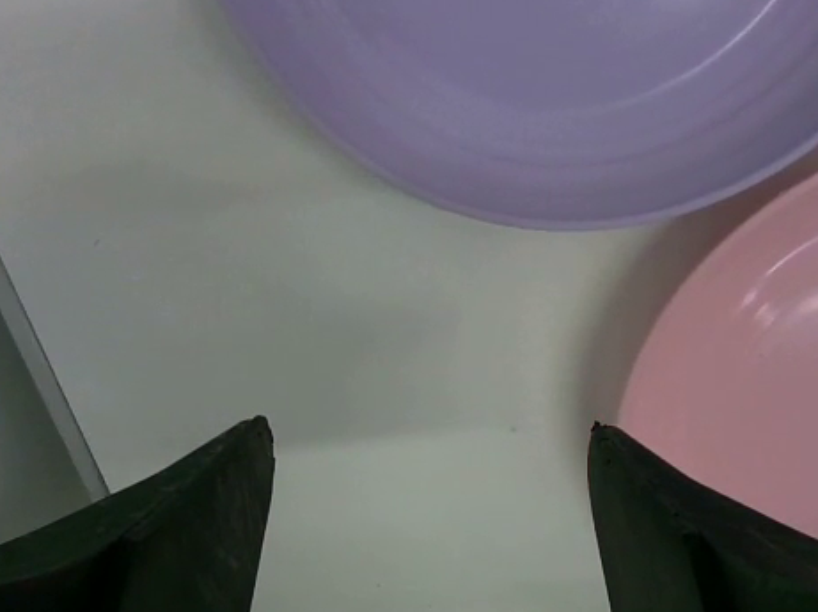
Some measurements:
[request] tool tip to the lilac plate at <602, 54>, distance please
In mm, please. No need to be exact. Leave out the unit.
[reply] 125
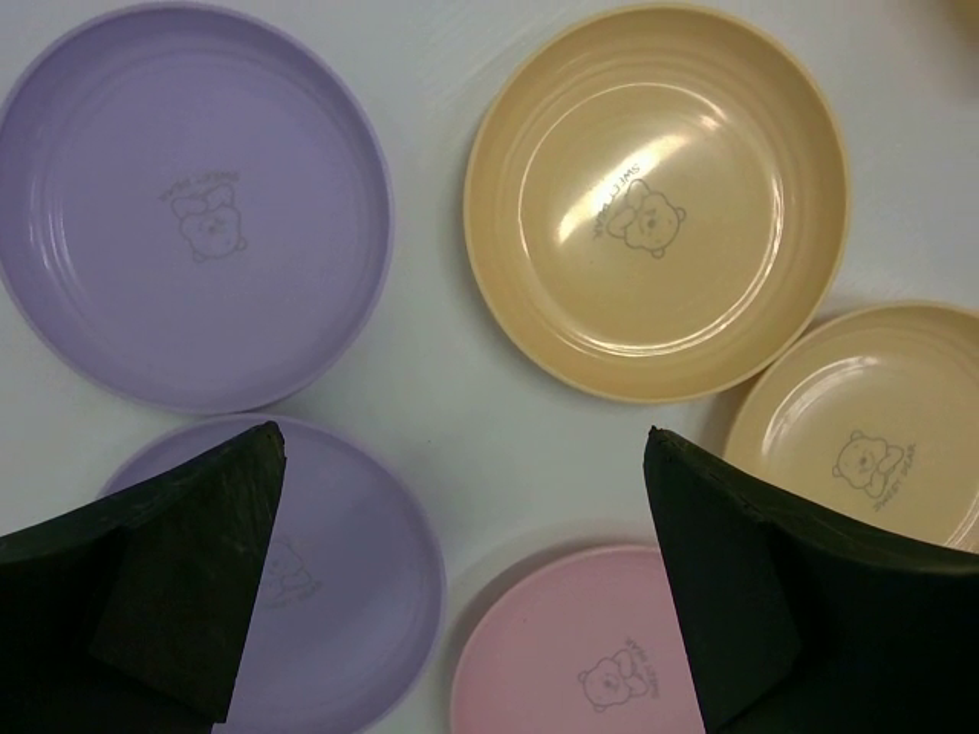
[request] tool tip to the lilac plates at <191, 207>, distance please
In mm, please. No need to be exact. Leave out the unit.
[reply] 242
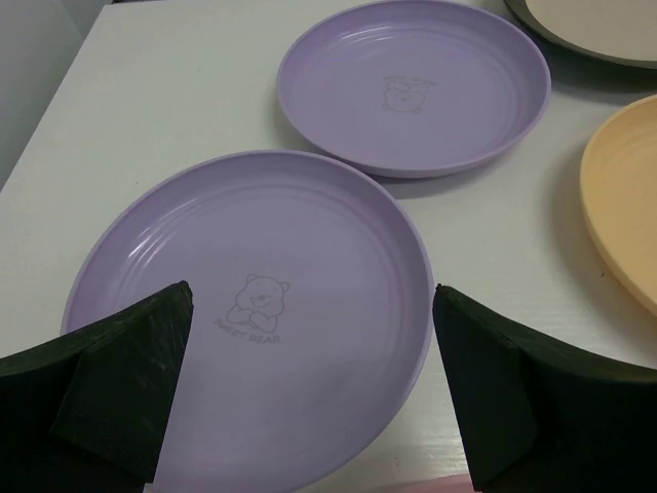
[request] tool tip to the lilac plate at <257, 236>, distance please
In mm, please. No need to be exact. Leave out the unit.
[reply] 123
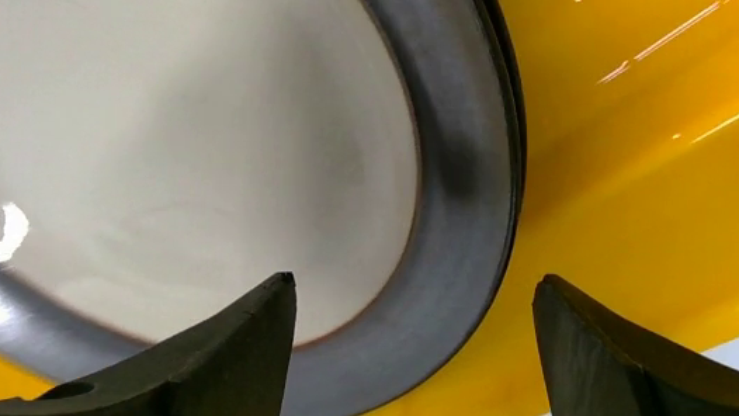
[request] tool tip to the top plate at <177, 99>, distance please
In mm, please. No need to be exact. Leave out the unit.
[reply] 85
